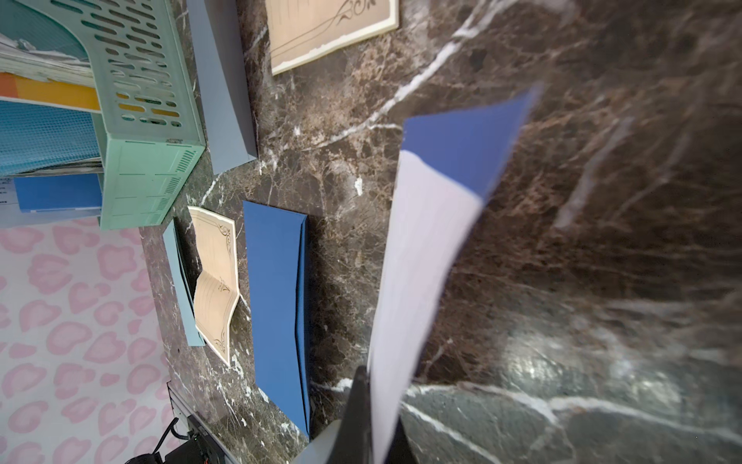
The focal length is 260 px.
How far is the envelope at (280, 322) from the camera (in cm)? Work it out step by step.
True size ≈ 21.6 cm
Edge pixels: (274, 208), (286, 415)
Apparent size = √((286 − 274)² + (415 − 208)²) = 207 px
Depth = focal length × true size ÷ apparent size = 260 × 21.6 ÷ 207 = 27.1 cm
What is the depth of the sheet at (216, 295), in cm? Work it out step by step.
True size ≈ 18.8 cm
Edge pixels: (212, 212), (219, 357)
Apparent size = √((219 − 212)² + (357 − 212)²) = 145 px
Depth = focal length × true size ÷ apparent size = 260 × 18.8 ÷ 145 = 33.7 cm
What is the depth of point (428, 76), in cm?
13.5
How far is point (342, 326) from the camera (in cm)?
20.8
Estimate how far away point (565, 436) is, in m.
0.119
